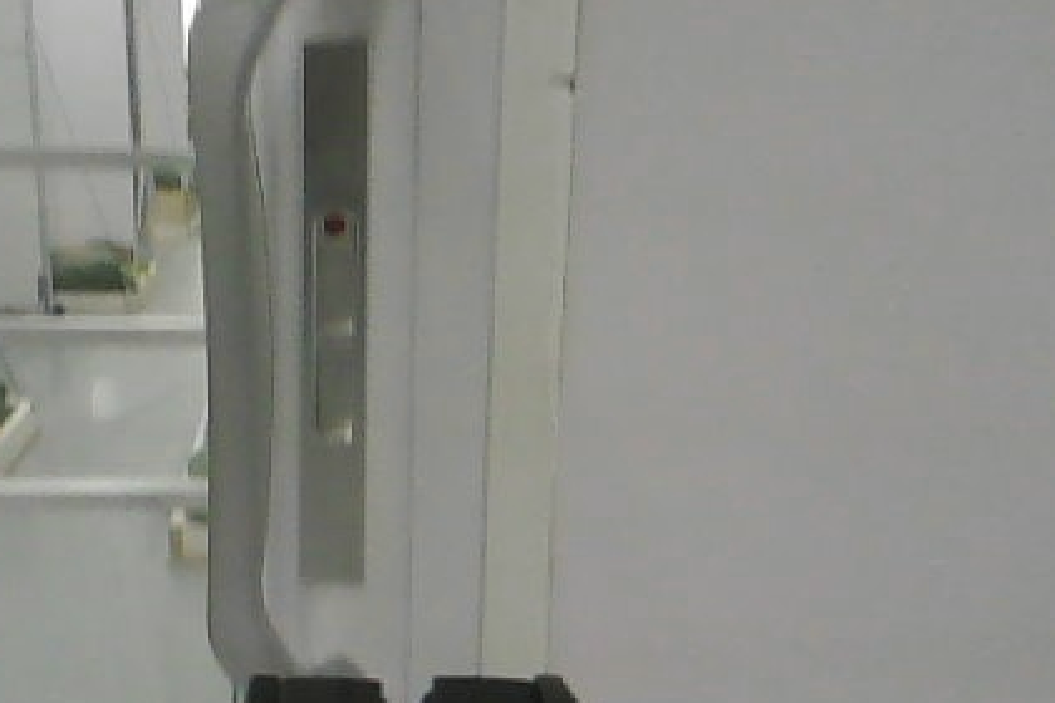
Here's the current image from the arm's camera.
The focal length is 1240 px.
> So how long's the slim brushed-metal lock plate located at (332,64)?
Maybe 21.4 centimeters.
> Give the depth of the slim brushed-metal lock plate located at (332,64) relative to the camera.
It's about 46.9 centimeters away.
